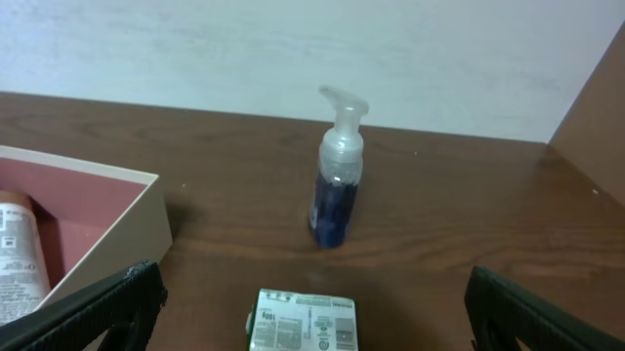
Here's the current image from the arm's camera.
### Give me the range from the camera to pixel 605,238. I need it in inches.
17.4 in

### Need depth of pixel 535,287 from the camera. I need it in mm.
357 mm

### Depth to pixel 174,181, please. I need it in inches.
17.0 in

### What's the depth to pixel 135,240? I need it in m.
0.272 m

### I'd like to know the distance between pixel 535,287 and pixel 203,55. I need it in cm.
58.3 cm

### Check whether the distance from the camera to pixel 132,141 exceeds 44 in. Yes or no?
No

